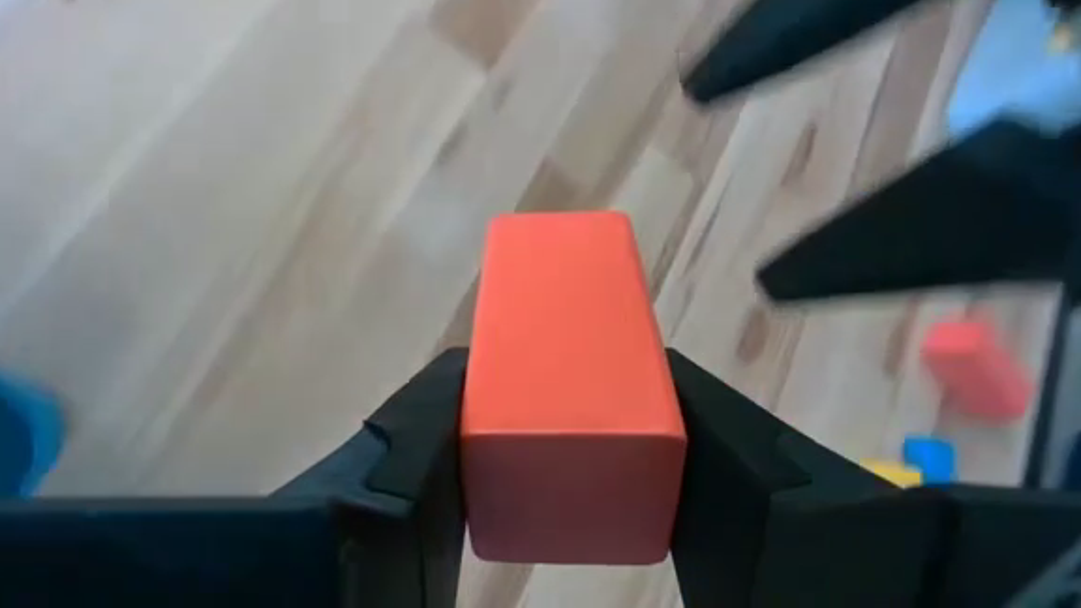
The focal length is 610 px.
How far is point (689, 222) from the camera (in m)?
0.327
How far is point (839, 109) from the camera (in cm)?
38.8
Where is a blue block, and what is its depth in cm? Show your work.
Position in the image: (931, 456)
Edge pixels: (903, 459), (954, 459)
Apparent size = 954 − 903 = 51 px
Physical size ≈ 2.9 cm
Distance = focal length × physical size ÷ apparent size = 610 × 2.9 ÷ 51 = 34.7 cm
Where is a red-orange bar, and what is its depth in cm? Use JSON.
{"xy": [571, 419], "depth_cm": 7.9}
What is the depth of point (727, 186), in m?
0.340
